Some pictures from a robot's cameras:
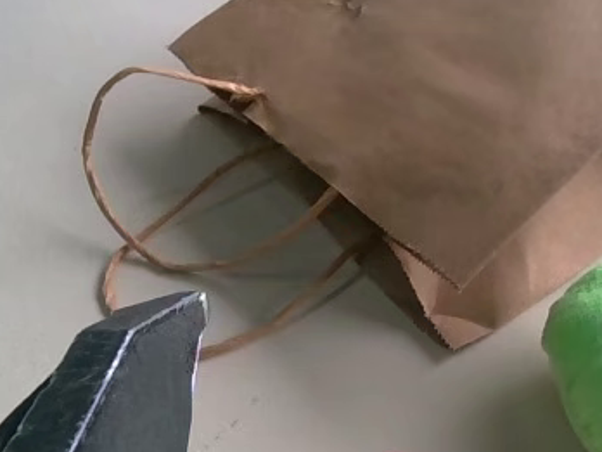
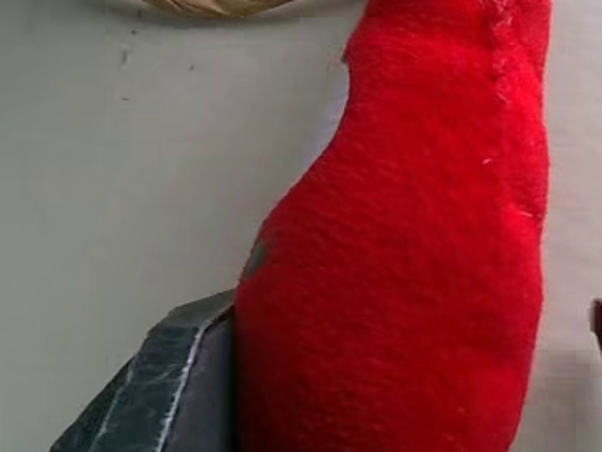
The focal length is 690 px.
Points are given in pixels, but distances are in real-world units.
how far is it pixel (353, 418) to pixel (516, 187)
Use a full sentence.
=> The vector from pixel (353, 418) to pixel (516, 187) has a length of 3.6cm.
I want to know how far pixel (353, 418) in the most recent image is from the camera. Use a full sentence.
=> Pixel (353, 418) in the most recent image lies at roughly 7.4cm from the camera.
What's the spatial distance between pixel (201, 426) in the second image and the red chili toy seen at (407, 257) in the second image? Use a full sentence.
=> Measured in 3D, the distance from pixel (201, 426) in the second image to the red chili toy seen at (407, 257) in the second image is 2.9cm.
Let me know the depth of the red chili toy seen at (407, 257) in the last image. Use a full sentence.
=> Looking through the camera, the red chili toy seen at (407, 257) in the last image is about 8.0cm away.
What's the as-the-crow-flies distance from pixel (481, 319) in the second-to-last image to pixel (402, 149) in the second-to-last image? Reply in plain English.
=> Straight-line distance, pixel (481, 319) in the second-to-last image to pixel (402, 149) in the second-to-last image: 7.2cm.
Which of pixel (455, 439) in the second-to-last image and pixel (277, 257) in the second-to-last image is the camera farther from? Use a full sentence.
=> Checking pixel (455, 439) in the second-to-last image against pixel (277, 257) in the second-to-last image, the farther from the camera turns out to be pixel (277, 257) in the second-to-last image.
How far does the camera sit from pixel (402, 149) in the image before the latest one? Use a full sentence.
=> The distance from the camera to pixel (402, 149) in the image before the latest one is 25.6cm.
